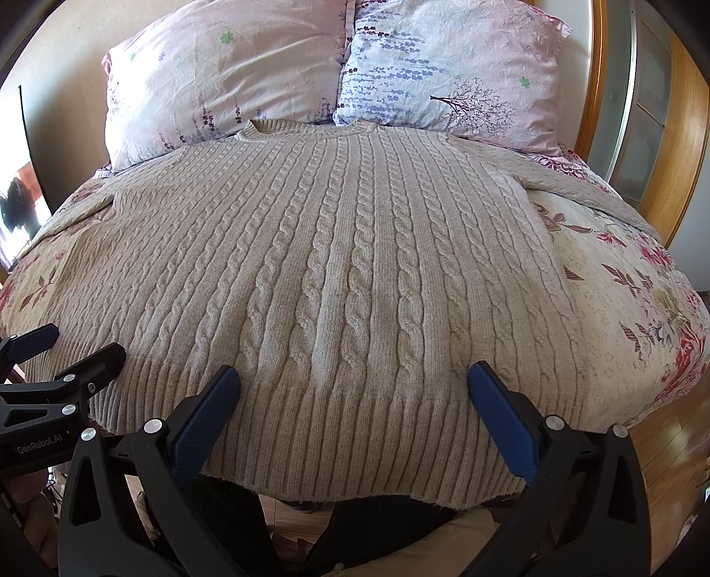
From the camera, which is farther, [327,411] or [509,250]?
[509,250]

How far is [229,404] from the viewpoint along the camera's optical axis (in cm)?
9.2

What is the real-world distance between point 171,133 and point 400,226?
1.553ft

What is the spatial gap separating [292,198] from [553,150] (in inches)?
18.75

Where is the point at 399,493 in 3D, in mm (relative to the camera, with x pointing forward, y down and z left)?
(81, 77, -17)

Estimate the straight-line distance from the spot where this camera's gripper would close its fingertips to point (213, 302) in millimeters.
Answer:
83

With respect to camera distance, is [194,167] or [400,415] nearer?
[400,415]

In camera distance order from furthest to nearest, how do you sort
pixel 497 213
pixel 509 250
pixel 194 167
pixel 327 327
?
pixel 194 167, pixel 497 213, pixel 509 250, pixel 327 327

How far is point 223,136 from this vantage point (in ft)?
1.325

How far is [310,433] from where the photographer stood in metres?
0.094

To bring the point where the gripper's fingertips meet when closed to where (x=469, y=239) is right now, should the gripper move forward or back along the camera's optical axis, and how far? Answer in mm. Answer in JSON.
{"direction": "forward", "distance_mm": 40}

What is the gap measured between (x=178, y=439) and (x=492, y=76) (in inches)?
20.73

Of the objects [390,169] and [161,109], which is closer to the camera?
[390,169]

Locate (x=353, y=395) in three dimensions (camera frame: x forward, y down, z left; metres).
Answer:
(0.103, 0.042, 0.001)

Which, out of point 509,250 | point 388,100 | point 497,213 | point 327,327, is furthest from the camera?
point 388,100

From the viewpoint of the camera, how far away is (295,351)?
116 mm

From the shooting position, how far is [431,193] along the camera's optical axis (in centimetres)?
21.4

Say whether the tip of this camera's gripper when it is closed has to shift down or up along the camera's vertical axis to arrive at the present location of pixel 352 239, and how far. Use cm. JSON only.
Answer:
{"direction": "up", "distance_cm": 6.6}

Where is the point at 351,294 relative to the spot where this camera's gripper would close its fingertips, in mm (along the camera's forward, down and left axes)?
(7, -34, 3)

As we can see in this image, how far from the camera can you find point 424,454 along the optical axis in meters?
0.088

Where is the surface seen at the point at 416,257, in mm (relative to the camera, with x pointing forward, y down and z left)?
(155, -18, -36)

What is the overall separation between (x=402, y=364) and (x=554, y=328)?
0.088m

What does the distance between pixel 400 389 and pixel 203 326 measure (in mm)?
100

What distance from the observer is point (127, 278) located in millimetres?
149

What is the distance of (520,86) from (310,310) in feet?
1.582

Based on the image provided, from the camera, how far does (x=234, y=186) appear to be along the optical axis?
239mm

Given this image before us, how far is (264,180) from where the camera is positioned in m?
0.241
